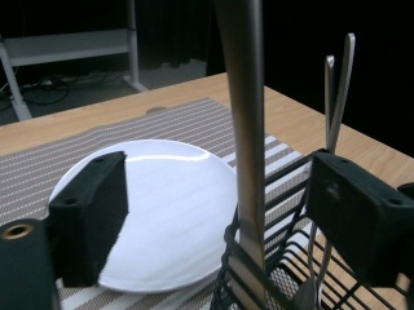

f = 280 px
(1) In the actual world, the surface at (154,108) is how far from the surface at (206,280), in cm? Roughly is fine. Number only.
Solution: 31
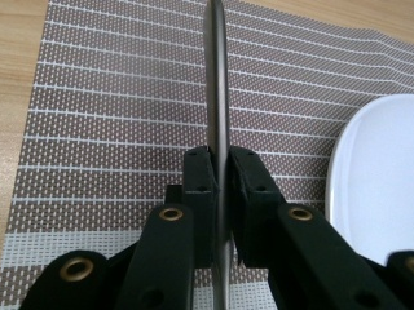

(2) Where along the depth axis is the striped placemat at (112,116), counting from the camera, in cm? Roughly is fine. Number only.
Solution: 13
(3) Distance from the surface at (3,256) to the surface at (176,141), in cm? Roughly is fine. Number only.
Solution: 8
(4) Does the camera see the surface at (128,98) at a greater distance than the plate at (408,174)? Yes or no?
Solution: no
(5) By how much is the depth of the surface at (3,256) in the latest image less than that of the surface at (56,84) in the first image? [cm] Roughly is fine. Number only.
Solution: 173
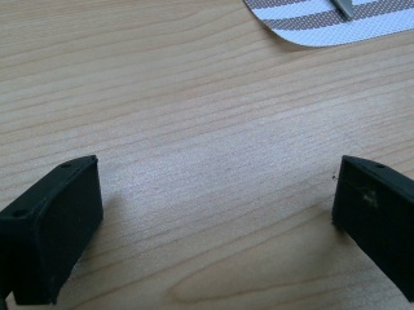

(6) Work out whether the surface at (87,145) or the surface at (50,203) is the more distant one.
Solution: surface at (87,145)
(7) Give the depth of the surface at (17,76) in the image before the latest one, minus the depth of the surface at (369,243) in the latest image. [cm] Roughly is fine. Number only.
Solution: 4
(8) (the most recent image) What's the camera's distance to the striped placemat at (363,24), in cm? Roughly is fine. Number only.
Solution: 15
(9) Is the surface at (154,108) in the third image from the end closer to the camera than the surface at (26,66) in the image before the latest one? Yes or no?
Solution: no
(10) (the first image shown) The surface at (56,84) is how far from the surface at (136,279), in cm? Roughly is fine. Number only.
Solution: 195
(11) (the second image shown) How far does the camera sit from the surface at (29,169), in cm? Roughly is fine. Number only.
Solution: 10
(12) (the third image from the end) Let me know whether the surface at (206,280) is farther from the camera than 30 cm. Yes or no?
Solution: no
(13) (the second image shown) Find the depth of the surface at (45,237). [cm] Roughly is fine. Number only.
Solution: 10
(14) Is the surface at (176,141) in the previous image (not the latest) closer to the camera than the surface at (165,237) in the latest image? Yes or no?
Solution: no
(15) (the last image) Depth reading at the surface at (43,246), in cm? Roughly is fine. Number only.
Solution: 6
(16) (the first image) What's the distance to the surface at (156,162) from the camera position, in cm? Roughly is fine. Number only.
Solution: 35
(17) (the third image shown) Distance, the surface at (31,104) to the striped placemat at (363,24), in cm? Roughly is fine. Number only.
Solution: 17
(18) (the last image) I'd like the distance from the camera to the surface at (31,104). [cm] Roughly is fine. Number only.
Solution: 12
